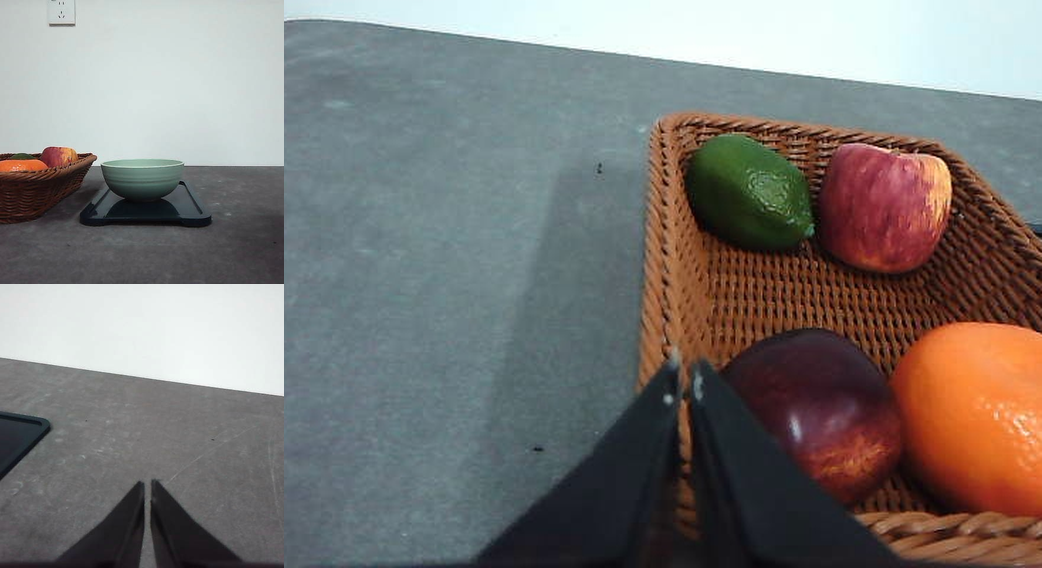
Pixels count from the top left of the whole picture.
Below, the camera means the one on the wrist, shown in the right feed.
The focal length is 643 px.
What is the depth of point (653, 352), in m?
0.220
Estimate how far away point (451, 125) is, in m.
0.500
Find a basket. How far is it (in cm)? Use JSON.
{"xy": [669, 269], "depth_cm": 26.1}
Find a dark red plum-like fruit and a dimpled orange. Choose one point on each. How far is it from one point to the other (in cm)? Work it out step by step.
Dark red plum-like fruit: pixel (822, 409), depth ~ 20.4 cm
Dimpled orange: pixel (1005, 419), depth ~ 21.2 cm
Offset in the image plane ~ 6.2 cm
Depth offset = 21.2 - 20.4 = 0.8 cm
Straight-line distance = sqrt(offset in the image plane**2 + depth offset**2) = sqrt(6.2**2 + 0.8**2) = 6.3 cm
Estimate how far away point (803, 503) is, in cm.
7.9
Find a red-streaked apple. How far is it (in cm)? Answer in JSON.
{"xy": [882, 209], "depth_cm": 33.9}
